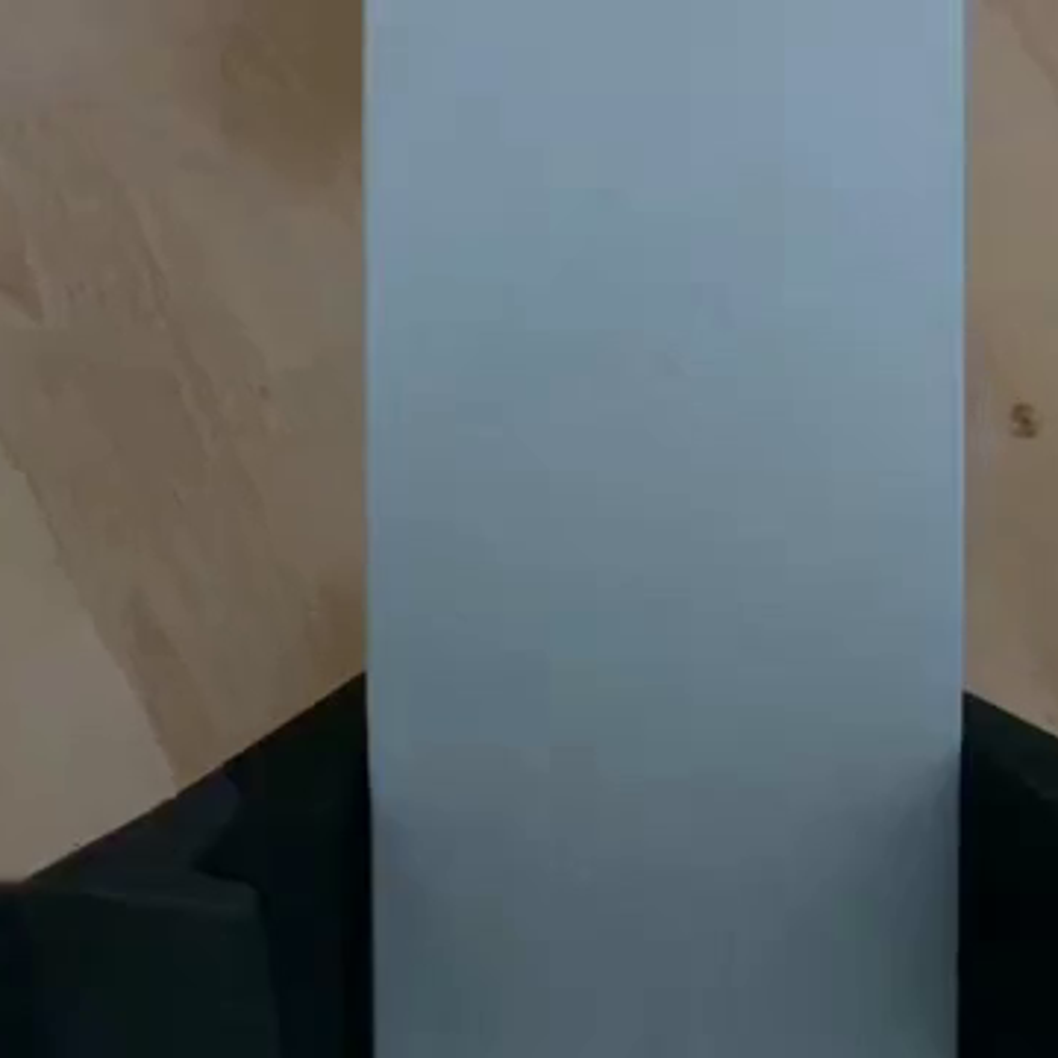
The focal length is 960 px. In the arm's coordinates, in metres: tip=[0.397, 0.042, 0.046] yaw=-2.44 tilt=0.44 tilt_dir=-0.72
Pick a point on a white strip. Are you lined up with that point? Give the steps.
White strip: pixel (662, 166)
Where the gripper would land: (652, 695)
Error right in the picture ≈ 0.001 m
Error up in the picture ≈ 0.049 m
Picture right, in the arm's axes = (cos(yaw), sin(yaw)) = (cos(-2.44), sin(-2.44)) = (-0.764, -0.645)
Picture up, in the arm's axes = (-sin(yaw), cos(yaw)) = (0.645, -0.764)
Move = error right · picture right + error up · picture up = 0.001 · (-0.764, -0.645) + 0.049 · (0.645, -0.764) = (0.031, -0.038) m
Goal = tip + move = (0.397, 0.042) + (0.031, -0.038) = (0.428, 0.004) m
Distance to move = √(0.031² + (-0.038)²) = 0.049 m
Lined up (within 0.02 m)? 0.049 ≥ 0.02, so no
